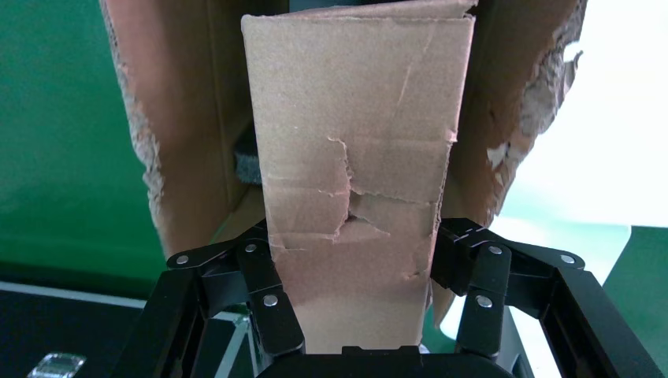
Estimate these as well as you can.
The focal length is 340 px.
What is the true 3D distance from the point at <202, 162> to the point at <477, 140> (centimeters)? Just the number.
29.9
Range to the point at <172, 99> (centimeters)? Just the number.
31.9
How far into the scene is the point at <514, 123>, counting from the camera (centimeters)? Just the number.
24.9
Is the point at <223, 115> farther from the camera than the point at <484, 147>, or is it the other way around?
point at <223, 115>
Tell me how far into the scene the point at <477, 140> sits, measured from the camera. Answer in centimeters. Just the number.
31.4
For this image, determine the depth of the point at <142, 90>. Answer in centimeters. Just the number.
27.2
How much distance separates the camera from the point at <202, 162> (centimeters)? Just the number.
40.0
